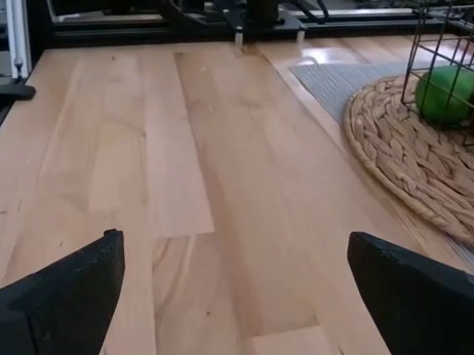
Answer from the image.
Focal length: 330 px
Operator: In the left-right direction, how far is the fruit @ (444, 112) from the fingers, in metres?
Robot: right: 0.213m
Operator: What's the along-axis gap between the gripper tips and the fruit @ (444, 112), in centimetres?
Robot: 22.5cm
